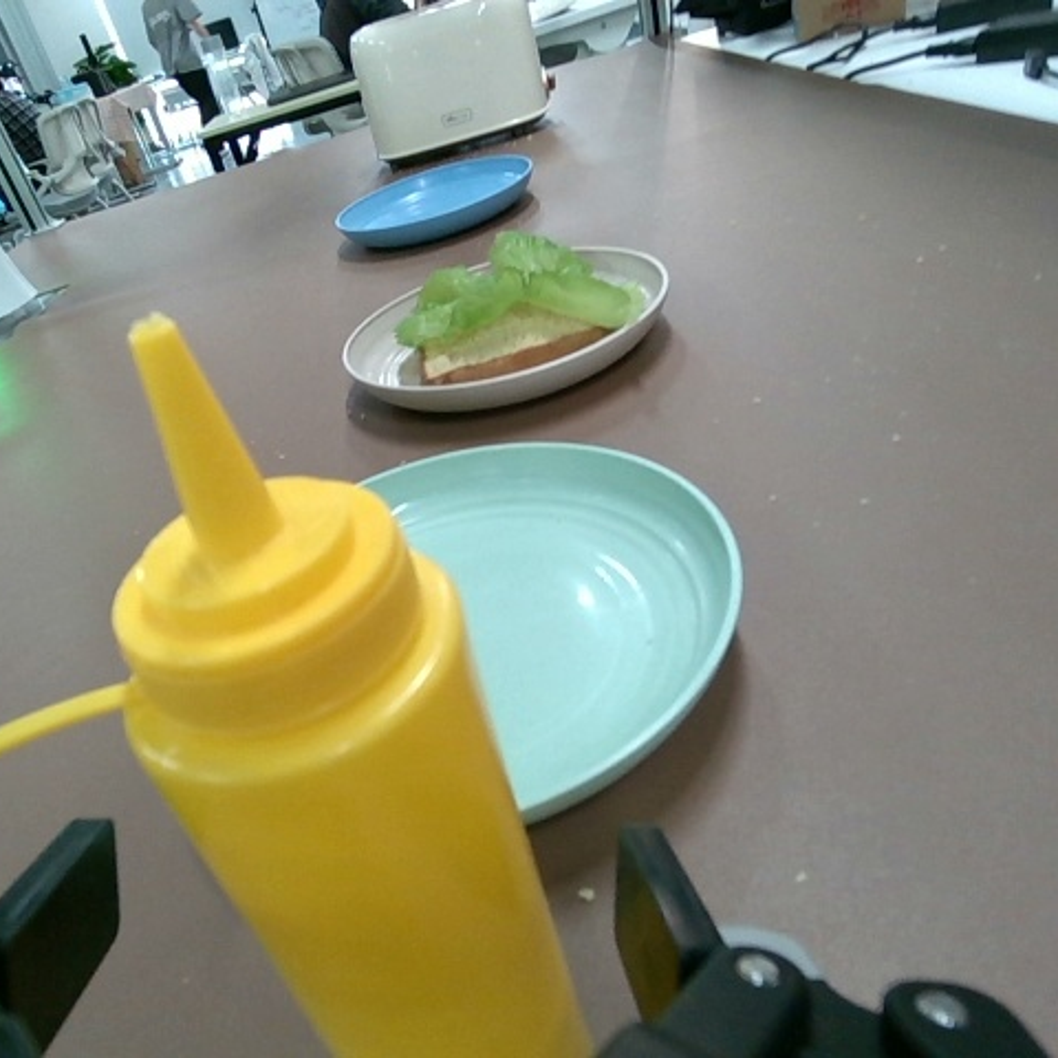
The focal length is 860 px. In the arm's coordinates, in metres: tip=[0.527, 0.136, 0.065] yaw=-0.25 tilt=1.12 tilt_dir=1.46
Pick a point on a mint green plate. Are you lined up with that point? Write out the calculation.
Mint green plate: at (594, 567)
Where the gripper would land if lowered vertically: (468, 1022)
Error right in the image ≈ 0.057 m
Error up in the image ≈ 0.155 m
Image right, in the arm's axes = (cos(yaw), sin(yaw)) = (cos(-0.25), sin(-0.25)) = (0.969, -0.247)
Image up, in the arm's axes = (-sin(yaw), cos(yaw)) = (0.247, 0.969)
Move = error right × image right + error up × image up = 0.057 × (0.969, -0.247) + 0.155 × (0.247, 0.969) = (0.094, 0.136) m
Target = tip + move = (0.527, 0.136) + (0.094, 0.136) = (0.621, 0.272) m
Distance to move = √(0.094² + 0.136²) = 0.165 m
Lined up (within 0.02 m)? 0.165 ≥ 0.02, so no
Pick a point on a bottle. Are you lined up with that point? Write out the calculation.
Bottle: at (309, 721)
Where the gripper would land if lowered vertically: (468, 1022)
Error right in the image ≈ 0.018 m (as if seen from straight overhead; perspective puts the point's pixel left of the landing spot)
Error up in the image ≈ -0.039 m (as if seen from straight overhead; perspective puts the point's pixel above the landing spot)
Image right, in the arm's axes = (cos(yaw), sin(yaw)) = (cos(-0.25), sin(-0.25)) = (0.969, -0.247)
Image up, in the arm's axes = (-sin(yaw), cos(yaw)) = (0.247, 0.969)
Move = error right × image right + error up × image up = 0.018 × (0.969, -0.247) + (-0.039) × (0.247, 0.969) = (0.008, -0.042) m
Target = tip + move = (0.527, 0.136) + (0.008, -0.042) = (0.535, 0.094) m
Distance to move = √(0.008² + (-0.042)²) = 0.043 m
Lined up (within 0.02 m)? 0.043 ≥ 0.02, so no
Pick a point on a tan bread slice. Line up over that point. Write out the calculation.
Tan bread slice: at (530, 336)
Where the gripper would land if lowered vertically: (468, 1022)
Error right in the image ≈ 0.059 m
Error up in the image ≈ 0.357 m
Image right, in the arm's axes = (cos(yaw), sin(yaw)) = (cos(-0.25), sin(-0.25)) = (0.969, -0.247)
Image up, in the arm's axes = (-sin(yaw), cos(yaw)) = (0.247, 0.969)
Move = error right × image right + error up × image up = 0.059 × (0.969, -0.247) + 0.357 × (0.247, 0.969) = (0.145, 0.331) m
Target = tip + move = (0.527, 0.136) + (0.145, 0.331) = (0.672, 0.467) m
Distance to move = √(0.145² + 0.331²) = 0.361 m
Lined up to begin with (within 0.02 m)? 0.361 ≥ 0.02, so no
